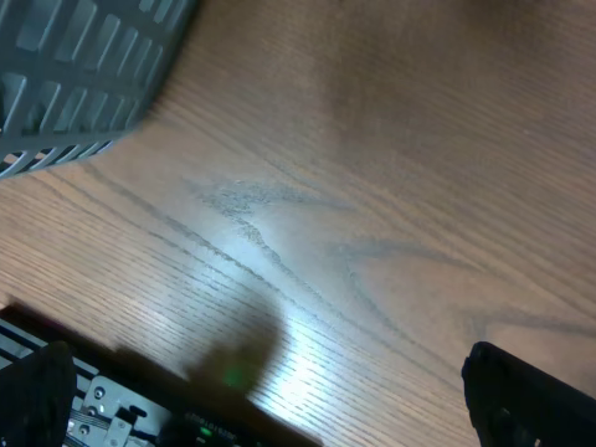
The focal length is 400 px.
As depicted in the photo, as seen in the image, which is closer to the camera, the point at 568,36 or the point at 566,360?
the point at 568,36

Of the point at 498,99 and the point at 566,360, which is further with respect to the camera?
the point at 566,360

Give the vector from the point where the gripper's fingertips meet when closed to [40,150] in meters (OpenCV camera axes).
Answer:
(-0.123, -0.071, 0.101)

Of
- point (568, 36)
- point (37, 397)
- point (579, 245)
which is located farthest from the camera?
point (579, 245)

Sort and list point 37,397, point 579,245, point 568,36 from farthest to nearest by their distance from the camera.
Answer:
point 579,245
point 568,36
point 37,397

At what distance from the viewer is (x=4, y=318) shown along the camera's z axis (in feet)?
1.04

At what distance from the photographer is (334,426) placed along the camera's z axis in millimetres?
335

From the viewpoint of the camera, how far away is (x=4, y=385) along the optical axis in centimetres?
7.0

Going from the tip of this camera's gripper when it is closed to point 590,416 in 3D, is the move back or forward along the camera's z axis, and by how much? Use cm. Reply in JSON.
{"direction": "back", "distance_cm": 2.8}

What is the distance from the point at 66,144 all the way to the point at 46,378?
16.5cm

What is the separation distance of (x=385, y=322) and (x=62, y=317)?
270 millimetres

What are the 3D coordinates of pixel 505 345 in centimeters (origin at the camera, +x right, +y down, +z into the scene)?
(15.6, 9.3, 31.6)

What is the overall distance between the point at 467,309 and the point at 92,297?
0.30m

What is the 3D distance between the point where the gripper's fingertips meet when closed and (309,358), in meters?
0.24

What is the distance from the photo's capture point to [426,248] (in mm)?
306

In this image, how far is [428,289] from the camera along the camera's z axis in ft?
1.02

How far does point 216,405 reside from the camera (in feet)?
1.11

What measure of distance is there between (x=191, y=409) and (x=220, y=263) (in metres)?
0.12

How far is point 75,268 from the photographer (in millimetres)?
322

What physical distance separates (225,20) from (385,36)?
0.11 m

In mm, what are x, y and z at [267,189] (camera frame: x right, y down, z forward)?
(-23, -26, 304)

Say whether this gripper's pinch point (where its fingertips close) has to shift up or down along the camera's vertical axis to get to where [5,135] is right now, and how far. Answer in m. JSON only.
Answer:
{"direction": "up", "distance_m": 0.070}

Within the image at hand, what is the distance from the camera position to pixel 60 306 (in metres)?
0.33

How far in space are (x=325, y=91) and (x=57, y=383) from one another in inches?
9.97

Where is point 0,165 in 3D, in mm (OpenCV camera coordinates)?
(-140, -27, 177)

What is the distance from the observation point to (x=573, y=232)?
30.0 cm

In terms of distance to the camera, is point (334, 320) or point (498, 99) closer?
point (498, 99)
